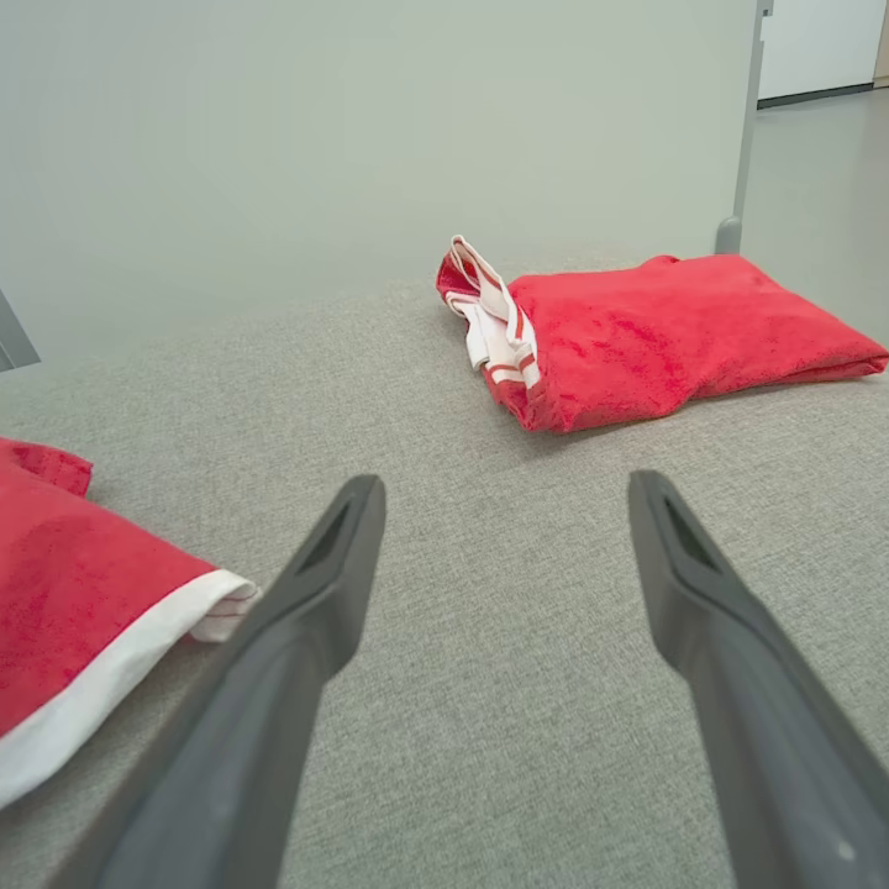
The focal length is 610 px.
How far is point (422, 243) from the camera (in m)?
0.78
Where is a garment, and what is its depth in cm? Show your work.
Pixel: (600, 347)
Endpoints: (469, 332), (886, 360)
Size in pixels = sqrt((886 - 469)**2 + (360 - 332)**2) = 418 px
Real size ~ 22.0 cm
Distance from the camera = focal length * real size / size in pixels = 610 * 22.0 / 418 = 32.1 cm
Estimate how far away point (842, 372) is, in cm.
31.3
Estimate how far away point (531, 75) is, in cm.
71.7
